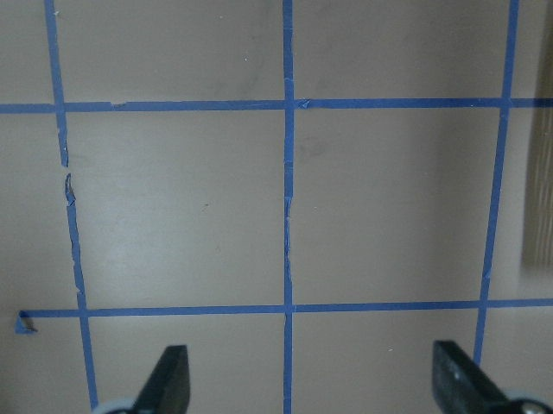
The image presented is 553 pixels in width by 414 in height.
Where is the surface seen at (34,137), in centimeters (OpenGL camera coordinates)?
(-26.3, 7.5, -43.4)

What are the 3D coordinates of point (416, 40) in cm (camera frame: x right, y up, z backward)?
(14.6, 17.6, -42.3)

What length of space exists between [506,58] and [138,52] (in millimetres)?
391

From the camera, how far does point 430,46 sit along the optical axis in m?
0.425

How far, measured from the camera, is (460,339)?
50.3 centimetres

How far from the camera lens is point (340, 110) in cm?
43.7

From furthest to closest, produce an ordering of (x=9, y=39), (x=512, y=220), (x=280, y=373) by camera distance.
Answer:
1. (x=280, y=373)
2. (x=512, y=220)
3. (x=9, y=39)

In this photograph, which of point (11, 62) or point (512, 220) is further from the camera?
point (512, 220)

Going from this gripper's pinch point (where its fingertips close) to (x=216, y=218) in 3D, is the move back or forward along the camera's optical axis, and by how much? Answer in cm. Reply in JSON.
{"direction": "forward", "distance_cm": 30.0}

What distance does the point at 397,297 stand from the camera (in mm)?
488

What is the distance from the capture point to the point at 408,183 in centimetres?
45.7

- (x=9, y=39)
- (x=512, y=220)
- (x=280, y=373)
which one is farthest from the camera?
(x=280, y=373)

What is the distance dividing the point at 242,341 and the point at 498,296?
320 millimetres

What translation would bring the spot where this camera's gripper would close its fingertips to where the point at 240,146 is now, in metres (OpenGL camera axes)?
(-0.053, 0.125, -0.282)

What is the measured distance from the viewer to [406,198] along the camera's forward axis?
0.461m

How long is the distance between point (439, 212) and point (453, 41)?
0.186 metres

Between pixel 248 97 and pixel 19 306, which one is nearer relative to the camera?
pixel 248 97

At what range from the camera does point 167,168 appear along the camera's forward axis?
1.462ft

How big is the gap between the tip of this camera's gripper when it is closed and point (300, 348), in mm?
360

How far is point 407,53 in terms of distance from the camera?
1.396 ft

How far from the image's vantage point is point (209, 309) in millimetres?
485

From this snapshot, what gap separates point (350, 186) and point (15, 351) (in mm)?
453

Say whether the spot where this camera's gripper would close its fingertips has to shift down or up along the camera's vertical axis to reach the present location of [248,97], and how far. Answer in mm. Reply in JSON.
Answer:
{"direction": "up", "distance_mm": 175}

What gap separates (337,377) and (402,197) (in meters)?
0.243

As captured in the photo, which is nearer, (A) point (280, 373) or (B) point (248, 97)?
(B) point (248, 97)

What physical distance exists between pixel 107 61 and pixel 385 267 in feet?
1.262

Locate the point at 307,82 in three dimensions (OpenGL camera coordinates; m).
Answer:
(0.031, 0.133, -0.429)
